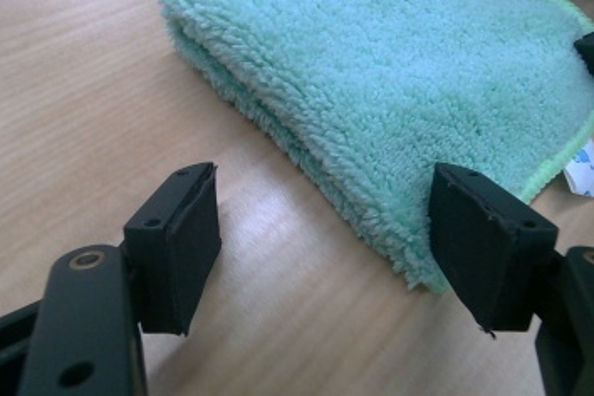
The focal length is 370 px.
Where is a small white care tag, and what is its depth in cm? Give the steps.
Pixel: (583, 170)
Edges: (577, 152), (591, 197)
Size in the image = √((591 - 577)² + (197 - 152)²) = 47 px
Real size ≈ 1.5 cm
Depth = focal length × real size / size in the image = 370 × 1.5 / 47 = 11.8 cm
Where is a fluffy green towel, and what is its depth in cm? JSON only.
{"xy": [390, 83], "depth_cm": 11.3}
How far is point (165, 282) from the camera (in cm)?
6.9
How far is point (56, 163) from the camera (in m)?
0.113
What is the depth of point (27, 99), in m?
0.122
